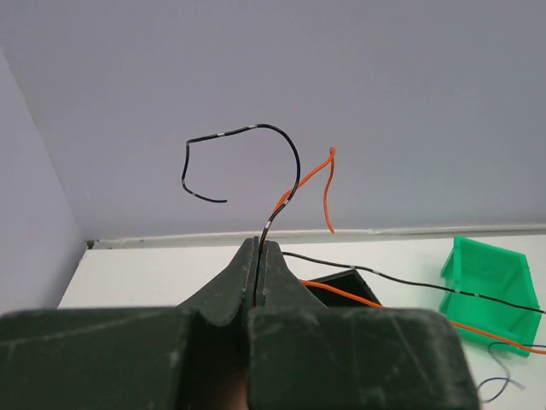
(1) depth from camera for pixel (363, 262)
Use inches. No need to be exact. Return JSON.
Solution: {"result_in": 26}
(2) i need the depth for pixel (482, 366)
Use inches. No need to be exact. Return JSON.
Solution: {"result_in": 20}
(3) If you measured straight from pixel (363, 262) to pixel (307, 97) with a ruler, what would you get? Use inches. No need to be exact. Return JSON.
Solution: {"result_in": 13}
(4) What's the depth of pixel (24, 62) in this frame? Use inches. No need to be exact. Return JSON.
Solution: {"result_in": 19}
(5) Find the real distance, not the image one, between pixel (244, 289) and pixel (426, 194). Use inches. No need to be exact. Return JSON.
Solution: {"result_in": 28}
